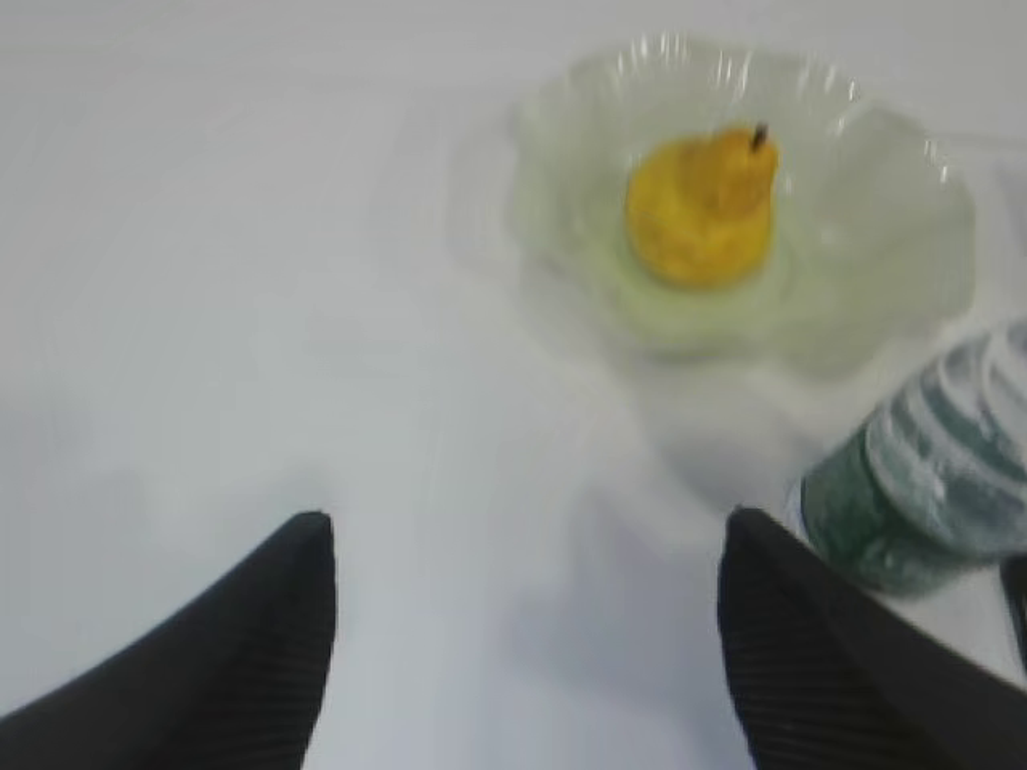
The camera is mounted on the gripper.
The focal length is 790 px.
The physical width of the pear comes out to 65 mm.
The image puts the pear at a depth of 344 mm.
In camera coordinates, the plate has a depth of 387 mm.
